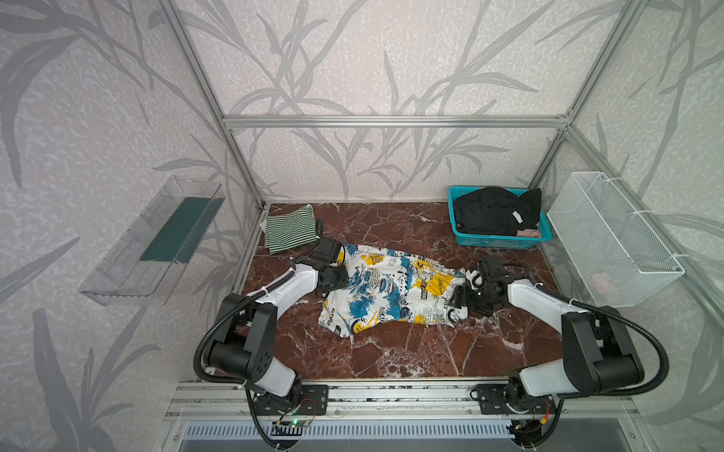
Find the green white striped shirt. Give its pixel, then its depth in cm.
(284, 231), 110.3 cm
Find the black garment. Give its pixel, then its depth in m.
(495, 211), 1.066 m
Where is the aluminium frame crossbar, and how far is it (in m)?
(230, 121), 0.957 m
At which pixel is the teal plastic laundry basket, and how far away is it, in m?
(528, 238), 1.030 m
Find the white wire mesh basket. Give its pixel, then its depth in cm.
(622, 261), 63.5 cm
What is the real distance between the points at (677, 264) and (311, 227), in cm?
105.7
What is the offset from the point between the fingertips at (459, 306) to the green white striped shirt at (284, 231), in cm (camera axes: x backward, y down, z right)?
-19.3, -24.1, -64.1
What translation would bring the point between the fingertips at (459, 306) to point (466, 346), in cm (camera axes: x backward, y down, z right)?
5.9, 10.6, 0.7
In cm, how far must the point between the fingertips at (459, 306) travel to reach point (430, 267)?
15.8
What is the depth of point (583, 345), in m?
0.446
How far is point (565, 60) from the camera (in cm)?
84.3
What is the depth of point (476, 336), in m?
0.868
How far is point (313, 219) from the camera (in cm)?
116.0
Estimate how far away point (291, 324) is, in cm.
89.2
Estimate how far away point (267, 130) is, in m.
1.010
